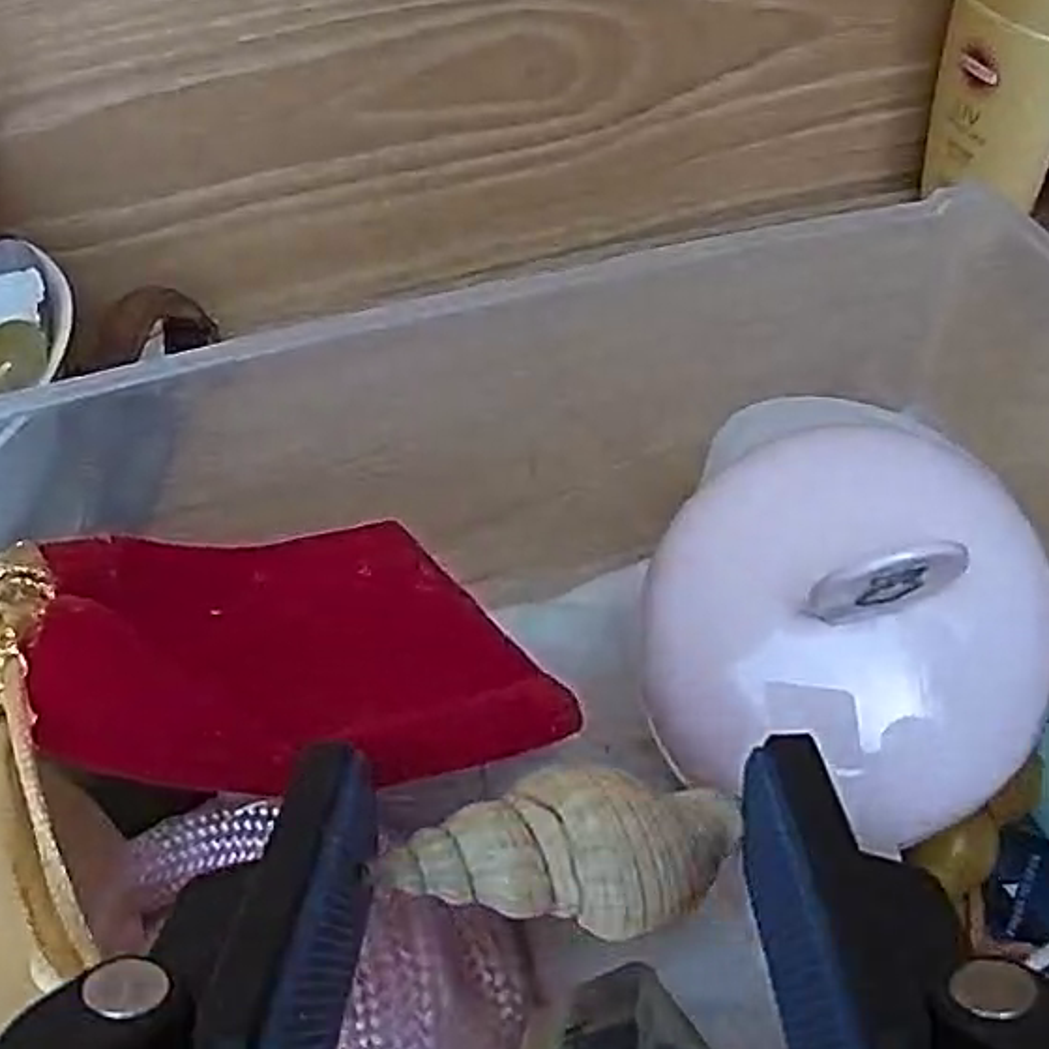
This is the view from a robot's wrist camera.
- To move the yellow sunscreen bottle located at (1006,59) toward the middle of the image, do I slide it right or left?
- left
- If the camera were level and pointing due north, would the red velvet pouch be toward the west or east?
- west
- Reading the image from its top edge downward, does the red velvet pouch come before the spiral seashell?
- yes
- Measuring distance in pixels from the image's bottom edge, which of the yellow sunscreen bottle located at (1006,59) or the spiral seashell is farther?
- the yellow sunscreen bottle
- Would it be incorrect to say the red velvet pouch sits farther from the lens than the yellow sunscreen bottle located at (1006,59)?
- yes
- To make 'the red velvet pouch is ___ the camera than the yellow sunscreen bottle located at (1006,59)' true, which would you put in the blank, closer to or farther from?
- closer to
